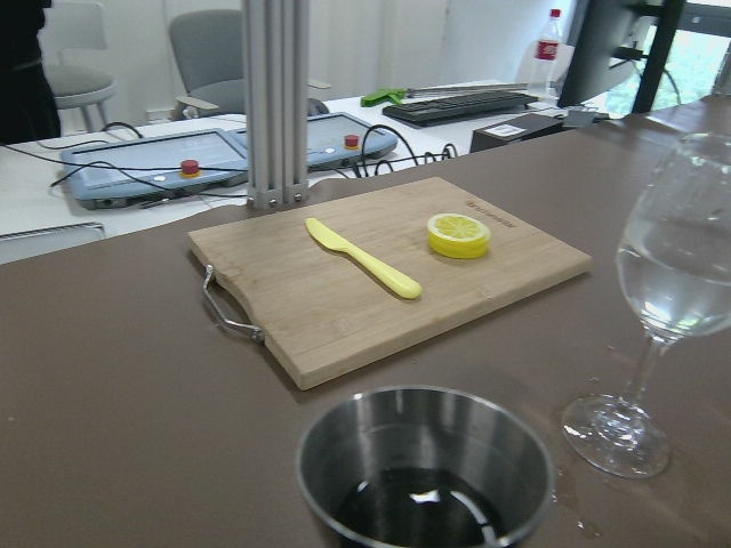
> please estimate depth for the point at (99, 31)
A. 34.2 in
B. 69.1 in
B
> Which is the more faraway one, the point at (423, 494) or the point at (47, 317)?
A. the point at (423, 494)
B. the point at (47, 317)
B
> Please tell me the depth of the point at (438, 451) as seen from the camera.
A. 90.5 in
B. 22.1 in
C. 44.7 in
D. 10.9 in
D
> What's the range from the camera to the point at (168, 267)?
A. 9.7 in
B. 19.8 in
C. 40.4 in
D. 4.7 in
B
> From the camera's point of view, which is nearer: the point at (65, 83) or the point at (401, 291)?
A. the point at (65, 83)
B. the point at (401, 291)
B
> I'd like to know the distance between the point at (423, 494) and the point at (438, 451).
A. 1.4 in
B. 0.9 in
B
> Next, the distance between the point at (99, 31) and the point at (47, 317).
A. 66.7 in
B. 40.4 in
A
